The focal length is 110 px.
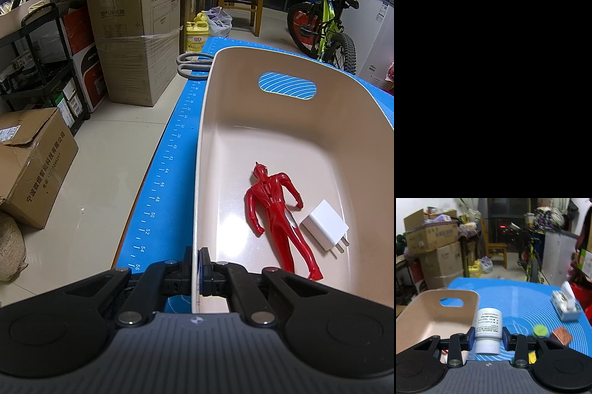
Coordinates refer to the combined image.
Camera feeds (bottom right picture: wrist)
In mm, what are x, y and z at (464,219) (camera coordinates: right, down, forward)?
(-448, -1246, 1485)

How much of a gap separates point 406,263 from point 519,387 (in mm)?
1137

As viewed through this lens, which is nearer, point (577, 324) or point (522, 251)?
point (577, 324)

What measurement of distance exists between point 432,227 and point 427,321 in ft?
2.445

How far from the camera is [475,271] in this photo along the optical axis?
4.966ft

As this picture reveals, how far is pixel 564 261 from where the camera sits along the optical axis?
1200 mm

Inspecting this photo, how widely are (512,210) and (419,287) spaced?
112.23 inches

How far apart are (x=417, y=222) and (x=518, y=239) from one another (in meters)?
2.759

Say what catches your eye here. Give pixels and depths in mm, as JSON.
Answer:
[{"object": "blue mat", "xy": [527, 300], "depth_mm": 467}, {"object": "tissue box", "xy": [565, 306], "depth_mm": 355}, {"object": "white pill bottle", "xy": [488, 326], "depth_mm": 119}, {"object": "brown patterned box", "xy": [562, 337], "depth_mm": 260}, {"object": "bin", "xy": [429, 315], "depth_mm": 340}, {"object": "green round lid", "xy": [540, 330], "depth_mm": 309}]

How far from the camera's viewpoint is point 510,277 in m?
1.704

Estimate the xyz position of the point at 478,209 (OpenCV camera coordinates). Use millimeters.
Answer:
(-265, -1690, 1699)

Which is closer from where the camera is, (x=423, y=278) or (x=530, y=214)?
(x=423, y=278)

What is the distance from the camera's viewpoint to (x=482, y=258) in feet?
6.232

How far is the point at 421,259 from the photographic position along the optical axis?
855 millimetres

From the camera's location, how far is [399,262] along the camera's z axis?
0.680 meters

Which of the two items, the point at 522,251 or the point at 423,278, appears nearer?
the point at 423,278

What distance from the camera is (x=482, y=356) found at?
26.1 cm

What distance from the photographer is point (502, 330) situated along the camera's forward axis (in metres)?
0.123
